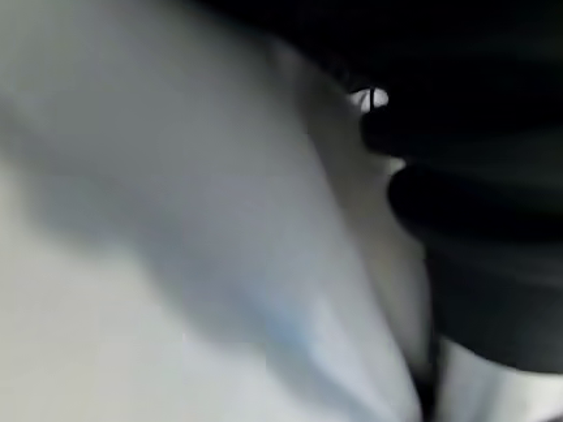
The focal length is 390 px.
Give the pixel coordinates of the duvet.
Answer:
(46, 356)

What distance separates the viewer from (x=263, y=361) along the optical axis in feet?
0.308

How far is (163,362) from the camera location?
0.080 meters

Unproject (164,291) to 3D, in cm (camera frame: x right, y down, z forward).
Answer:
(-2.5, 1.7, 8.4)

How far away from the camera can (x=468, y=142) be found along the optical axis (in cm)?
9.6

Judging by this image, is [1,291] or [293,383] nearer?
[1,291]

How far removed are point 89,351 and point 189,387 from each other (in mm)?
22

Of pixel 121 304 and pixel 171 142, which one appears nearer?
pixel 121 304

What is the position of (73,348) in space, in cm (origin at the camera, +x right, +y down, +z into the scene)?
(-3.9, 2.6, 7.2)

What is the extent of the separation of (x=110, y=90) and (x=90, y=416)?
7.8cm

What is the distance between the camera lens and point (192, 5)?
11.5 centimetres

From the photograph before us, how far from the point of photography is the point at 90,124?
9.0 cm

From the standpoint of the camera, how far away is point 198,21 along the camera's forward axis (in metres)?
0.114

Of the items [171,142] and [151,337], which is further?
[171,142]

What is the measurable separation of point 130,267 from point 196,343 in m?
0.022

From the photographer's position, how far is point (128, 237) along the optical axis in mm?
82

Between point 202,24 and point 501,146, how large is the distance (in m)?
0.083

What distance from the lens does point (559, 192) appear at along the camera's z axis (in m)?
0.091
